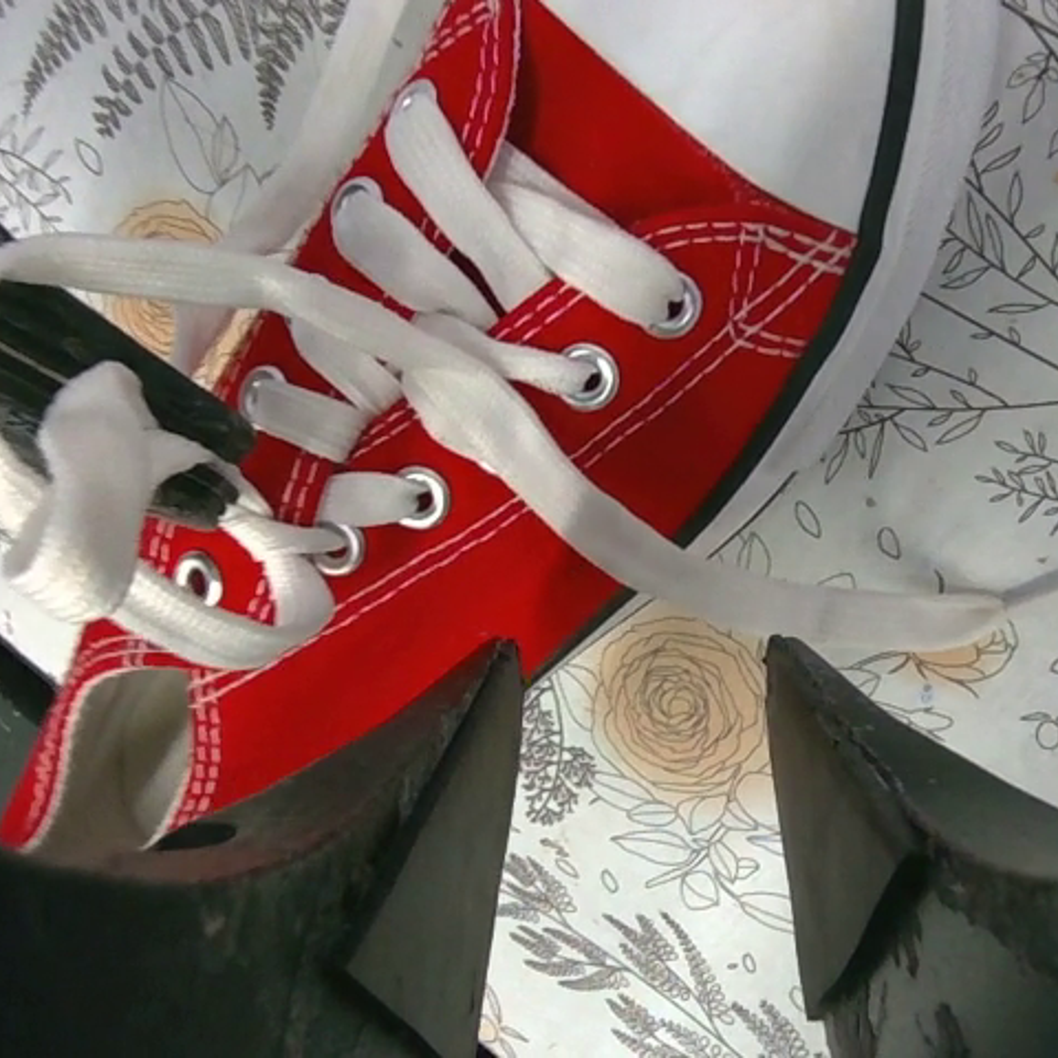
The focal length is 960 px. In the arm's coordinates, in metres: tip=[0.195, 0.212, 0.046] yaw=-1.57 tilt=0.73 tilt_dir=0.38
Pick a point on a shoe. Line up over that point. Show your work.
Shoe: at (613, 197)
Where the gripper would land: (712, 590)
Offset right in the image ≈ -0.003 m
Offset up in the image ≈ 0.069 m
Image right, in the arm's axes = (cos(yaw), sin(yaw)) = (cos(-1.57), sin(-1.57)) = (0.001, -1.000)
Image up, in the arm's axes = (-sin(yaw), cos(yaw)) = (1.000, 0.001)
Move = offset right × image right + offset up × image up = -0.003 × (0.001, -1.000) + 0.069 × (1.000, 0.001) = (0.069, 0.003) m
New position = tip + move = (0.195, 0.212) + (0.069, 0.003) = (0.264, 0.215) m
Distance to move = √(0.069² + 0.003²) = 0.069 m
Lined up before moving (within 0.02 m)? 0.069 ≥ 0.02, so no
